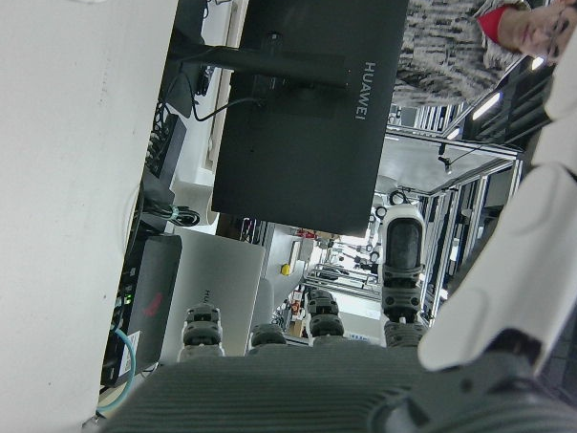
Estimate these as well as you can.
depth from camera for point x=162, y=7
60.5 cm

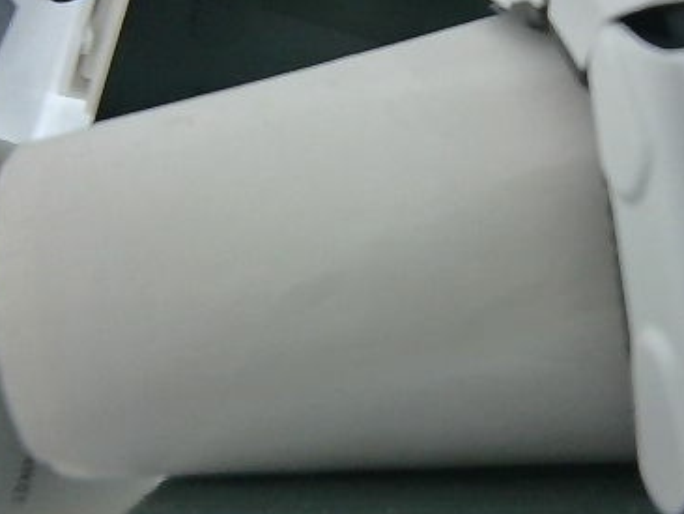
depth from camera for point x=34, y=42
76.6 cm

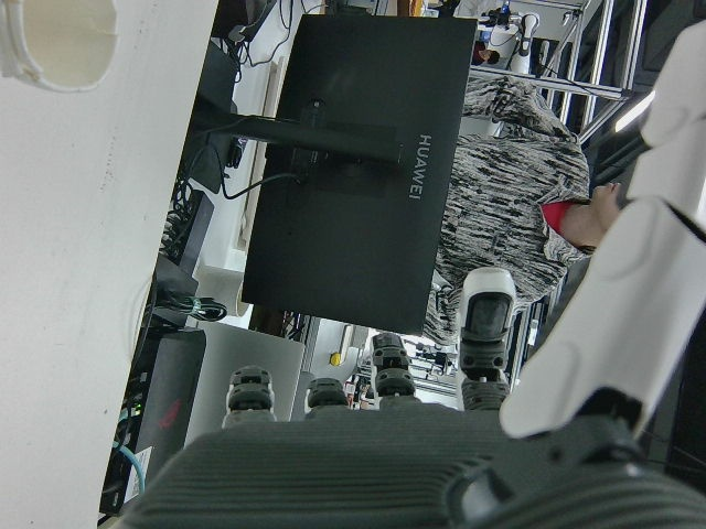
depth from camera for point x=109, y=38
32.8 cm

